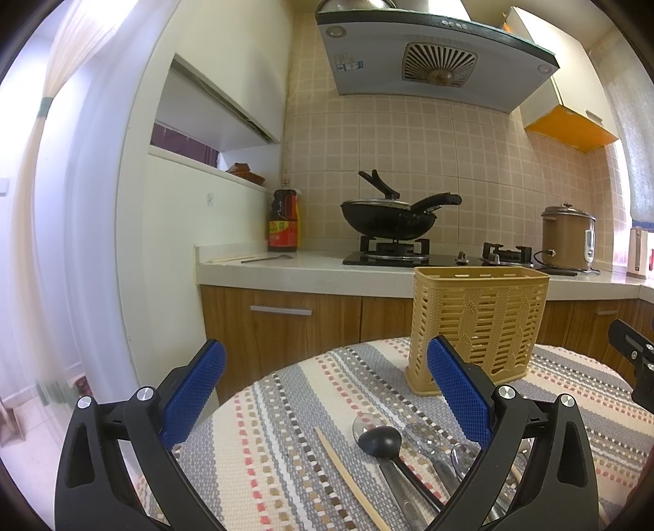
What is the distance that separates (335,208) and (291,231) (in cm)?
25.1

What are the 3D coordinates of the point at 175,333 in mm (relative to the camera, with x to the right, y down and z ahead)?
(-339, 141, 478)

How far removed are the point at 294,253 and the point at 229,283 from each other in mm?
391

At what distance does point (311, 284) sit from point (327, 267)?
2.22 inches

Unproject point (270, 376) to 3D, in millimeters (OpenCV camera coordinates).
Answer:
(-74, 139, 304)

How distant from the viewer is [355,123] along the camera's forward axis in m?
0.996

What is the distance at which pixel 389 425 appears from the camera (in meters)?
0.197

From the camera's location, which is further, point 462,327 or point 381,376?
point 381,376

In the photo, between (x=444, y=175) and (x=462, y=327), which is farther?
(x=444, y=175)

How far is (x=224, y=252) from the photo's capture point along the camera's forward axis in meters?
0.665

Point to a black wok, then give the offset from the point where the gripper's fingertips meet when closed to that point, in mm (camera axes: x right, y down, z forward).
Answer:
(388, 219), offset (170, -176, 534)

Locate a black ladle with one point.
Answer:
[380,441]

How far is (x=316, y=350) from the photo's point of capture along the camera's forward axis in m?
0.548

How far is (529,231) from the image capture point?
2.991 feet

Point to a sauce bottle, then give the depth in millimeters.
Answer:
(283, 223), 914 millimeters

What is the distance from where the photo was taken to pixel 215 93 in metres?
0.551

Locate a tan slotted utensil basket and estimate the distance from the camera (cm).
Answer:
[476,327], 23.7 cm

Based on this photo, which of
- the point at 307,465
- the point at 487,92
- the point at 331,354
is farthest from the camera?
the point at 487,92

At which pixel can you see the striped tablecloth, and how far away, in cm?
(286, 429), 21.4 cm

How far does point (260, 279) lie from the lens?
1.738 ft

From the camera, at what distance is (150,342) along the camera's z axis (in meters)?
0.394

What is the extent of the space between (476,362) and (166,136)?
1.729m
